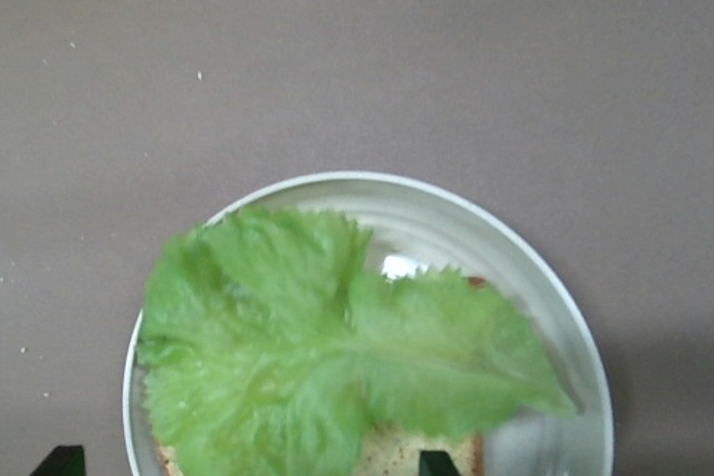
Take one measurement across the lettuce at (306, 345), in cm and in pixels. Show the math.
Physical span ≈ 14.9 cm
Endpoints: (147, 403), (471, 287)
Span in pixels = √((471 - 147)² + (403 - 287)²) = 344 px
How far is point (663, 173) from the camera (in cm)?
22.5
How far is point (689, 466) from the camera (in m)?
0.220
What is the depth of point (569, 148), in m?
0.236
